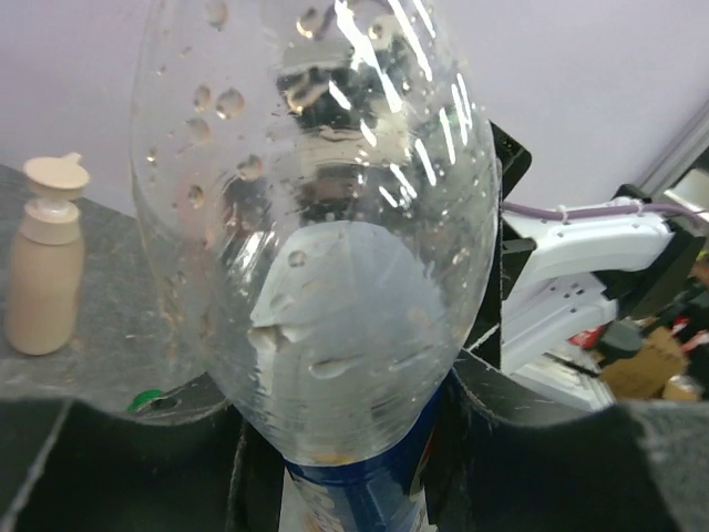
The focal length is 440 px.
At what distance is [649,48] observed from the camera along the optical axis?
594 mm

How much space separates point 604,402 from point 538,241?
2.488 ft

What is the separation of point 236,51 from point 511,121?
66.7 centimetres

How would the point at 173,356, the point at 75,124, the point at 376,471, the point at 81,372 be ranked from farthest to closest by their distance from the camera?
1. the point at 75,124
2. the point at 173,356
3. the point at 81,372
4. the point at 376,471

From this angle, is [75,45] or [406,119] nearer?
[406,119]

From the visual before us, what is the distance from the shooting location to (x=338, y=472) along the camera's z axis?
92 mm

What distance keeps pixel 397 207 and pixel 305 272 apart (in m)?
0.02

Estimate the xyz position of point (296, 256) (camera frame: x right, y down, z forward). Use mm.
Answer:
(-10, -2, 67)

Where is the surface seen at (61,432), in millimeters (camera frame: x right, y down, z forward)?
(-24, 13, 35)

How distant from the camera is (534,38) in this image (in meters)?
0.59

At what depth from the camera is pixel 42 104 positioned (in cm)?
64.6

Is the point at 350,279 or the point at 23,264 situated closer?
the point at 350,279

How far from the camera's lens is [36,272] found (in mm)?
400

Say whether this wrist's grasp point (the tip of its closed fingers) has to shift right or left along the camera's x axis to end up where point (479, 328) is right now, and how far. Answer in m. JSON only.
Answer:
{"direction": "right", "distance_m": 0.056}

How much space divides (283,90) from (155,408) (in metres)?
0.06

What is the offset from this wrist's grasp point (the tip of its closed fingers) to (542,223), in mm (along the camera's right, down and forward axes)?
(161, -58, 231)

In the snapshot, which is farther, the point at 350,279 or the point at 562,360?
the point at 562,360

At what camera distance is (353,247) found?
0.07 meters

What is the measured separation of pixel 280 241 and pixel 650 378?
10.382 feet

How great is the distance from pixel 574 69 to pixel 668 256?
1.103ft

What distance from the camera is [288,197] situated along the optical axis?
6.7 cm

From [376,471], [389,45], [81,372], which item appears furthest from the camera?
[81,372]

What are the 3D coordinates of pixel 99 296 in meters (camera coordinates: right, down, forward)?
(-0.336, 0.037, 0.552)

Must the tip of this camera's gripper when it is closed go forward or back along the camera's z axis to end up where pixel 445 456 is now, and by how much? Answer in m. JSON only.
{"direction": "back", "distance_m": 0.055}

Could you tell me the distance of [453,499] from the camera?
0.287 ft

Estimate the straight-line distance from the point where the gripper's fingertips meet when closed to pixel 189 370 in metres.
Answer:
0.45

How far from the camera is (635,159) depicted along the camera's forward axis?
0.68 metres
